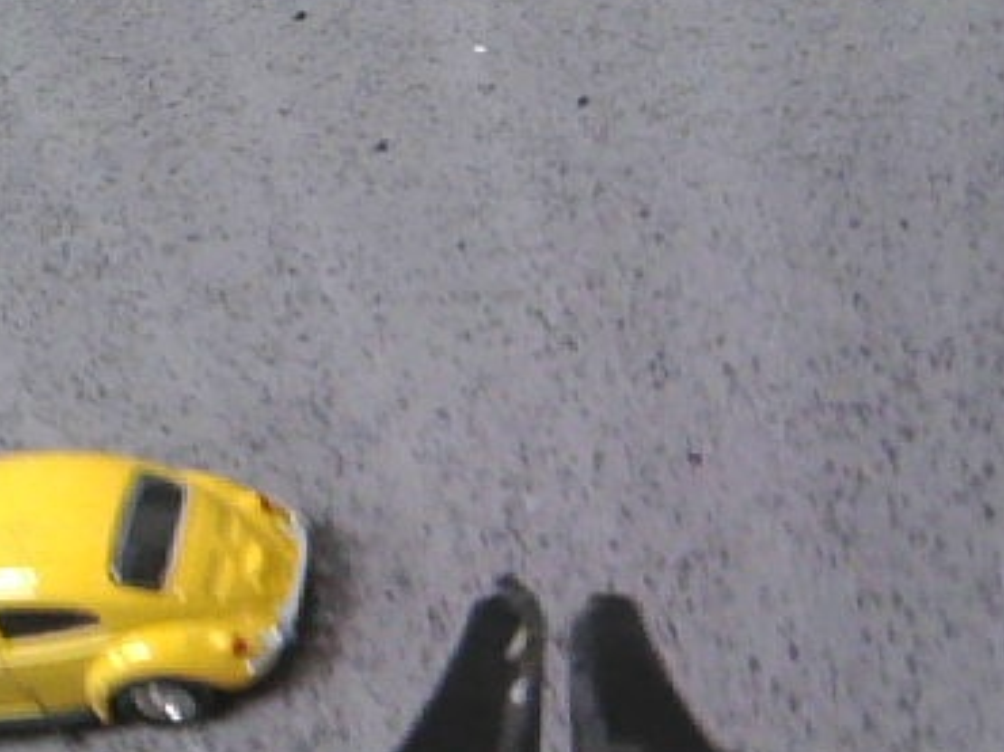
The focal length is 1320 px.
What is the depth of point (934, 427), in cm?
27.2
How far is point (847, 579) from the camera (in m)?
0.250
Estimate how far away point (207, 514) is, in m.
0.258
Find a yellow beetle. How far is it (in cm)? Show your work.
Pixel: (50, 585)
Endpoints: (10, 457), (35, 717)
Size in pixels = sqrt((35 - 10)^2 + (717 - 457)^2) = 261 px
True size ≈ 4.9 cm
Distance from the camera = focal length * true size / size in pixels = 1320 * 4.9 / 261 = 24.8 cm
